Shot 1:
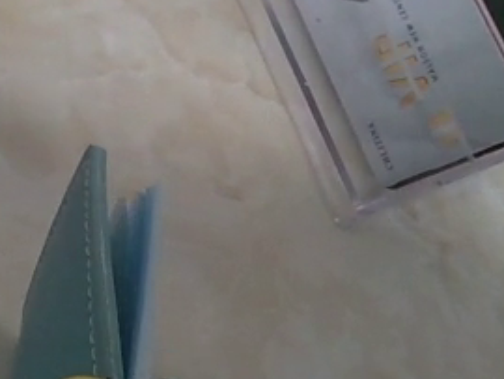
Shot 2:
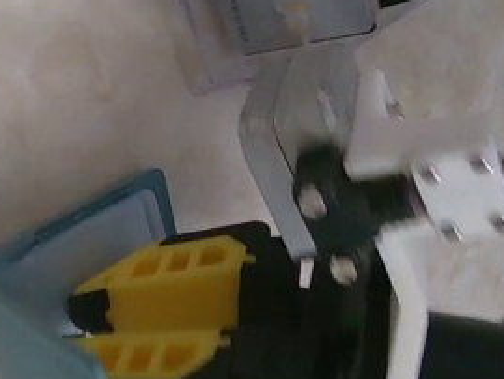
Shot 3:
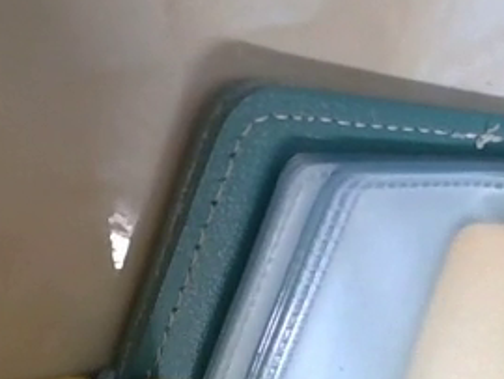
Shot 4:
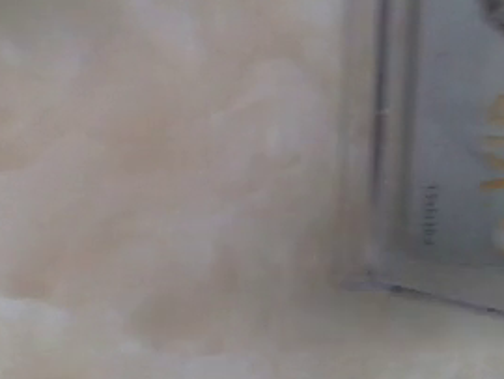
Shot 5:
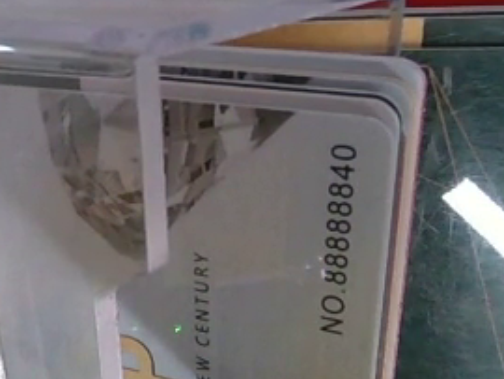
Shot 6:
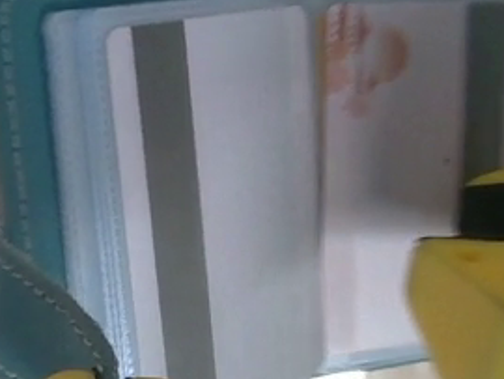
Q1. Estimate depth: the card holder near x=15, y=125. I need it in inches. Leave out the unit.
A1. 5.2

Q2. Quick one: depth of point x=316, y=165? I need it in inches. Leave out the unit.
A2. 7.0

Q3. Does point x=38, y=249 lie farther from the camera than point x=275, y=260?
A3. no

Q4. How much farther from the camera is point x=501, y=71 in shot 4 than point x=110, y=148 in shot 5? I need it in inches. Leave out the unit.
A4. 4.8

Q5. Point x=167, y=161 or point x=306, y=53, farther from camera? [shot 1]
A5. point x=306, y=53

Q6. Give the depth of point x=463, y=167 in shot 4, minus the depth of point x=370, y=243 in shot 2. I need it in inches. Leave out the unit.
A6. 2.0

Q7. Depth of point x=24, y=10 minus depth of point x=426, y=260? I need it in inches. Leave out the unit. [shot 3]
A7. -1.6

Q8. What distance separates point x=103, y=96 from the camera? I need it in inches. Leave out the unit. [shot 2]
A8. 10.1

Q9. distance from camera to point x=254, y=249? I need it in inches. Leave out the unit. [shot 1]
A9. 9.4

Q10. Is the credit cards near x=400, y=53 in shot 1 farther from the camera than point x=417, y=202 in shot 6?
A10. yes

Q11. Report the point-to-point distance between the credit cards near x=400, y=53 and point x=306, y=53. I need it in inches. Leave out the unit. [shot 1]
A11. 1.3

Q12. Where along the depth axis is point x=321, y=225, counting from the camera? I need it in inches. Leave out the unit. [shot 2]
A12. 6.3

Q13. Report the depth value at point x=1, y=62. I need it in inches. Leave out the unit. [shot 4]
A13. 5.0

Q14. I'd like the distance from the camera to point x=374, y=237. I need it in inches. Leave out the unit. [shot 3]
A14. 3.8

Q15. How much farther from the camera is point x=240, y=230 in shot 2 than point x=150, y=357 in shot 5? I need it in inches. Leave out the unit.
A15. 5.7

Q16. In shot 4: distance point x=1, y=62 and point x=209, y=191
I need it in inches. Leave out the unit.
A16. 2.5

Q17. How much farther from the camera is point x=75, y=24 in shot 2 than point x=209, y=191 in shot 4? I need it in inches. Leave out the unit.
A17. 2.7

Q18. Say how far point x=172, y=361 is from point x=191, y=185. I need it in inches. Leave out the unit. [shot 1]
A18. 2.2

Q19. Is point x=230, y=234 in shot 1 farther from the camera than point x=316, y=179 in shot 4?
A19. yes

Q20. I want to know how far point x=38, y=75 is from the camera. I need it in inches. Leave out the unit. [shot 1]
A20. 8.1

